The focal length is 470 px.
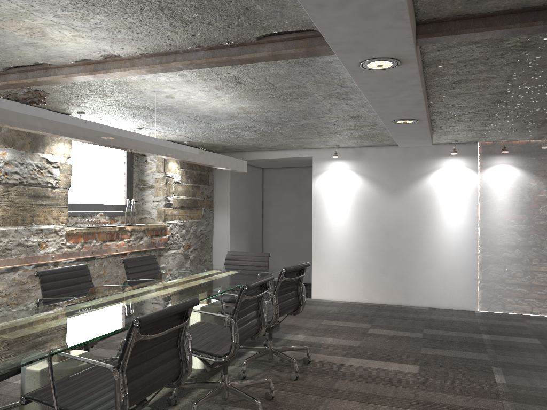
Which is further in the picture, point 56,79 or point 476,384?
point 476,384

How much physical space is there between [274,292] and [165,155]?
127 centimetres

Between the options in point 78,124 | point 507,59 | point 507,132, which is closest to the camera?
point 78,124

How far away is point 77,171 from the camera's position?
5.13 meters

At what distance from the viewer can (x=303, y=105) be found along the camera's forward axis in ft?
13.2

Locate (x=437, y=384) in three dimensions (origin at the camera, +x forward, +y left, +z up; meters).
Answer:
(3.45, -1.19, -1.31)

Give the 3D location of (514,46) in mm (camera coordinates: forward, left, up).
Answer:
(2546, -1293, 851)

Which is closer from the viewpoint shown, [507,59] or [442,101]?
[507,59]

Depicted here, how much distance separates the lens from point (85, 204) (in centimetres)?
521

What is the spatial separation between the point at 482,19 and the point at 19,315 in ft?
8.76

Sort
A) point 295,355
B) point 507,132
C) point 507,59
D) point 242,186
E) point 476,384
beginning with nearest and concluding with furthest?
point 507,59 → point 507,132 → point 476,384 → point 295,355 → point 242,186

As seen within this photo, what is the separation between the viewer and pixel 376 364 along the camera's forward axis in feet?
12.7

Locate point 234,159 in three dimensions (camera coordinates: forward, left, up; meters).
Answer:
(4.36, 0.36, 0.42)

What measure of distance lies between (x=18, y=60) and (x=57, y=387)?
1.93 metres

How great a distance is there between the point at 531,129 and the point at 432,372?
2165 mm

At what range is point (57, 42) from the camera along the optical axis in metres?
2.53

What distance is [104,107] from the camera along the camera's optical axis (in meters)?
4.13

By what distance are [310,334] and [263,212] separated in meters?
3.90

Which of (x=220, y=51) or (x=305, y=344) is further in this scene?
(x=305, y=344)

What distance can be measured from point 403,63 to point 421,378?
2.38m

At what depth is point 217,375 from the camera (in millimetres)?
3609

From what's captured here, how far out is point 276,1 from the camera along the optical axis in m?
2.01

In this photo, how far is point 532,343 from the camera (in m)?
2.27
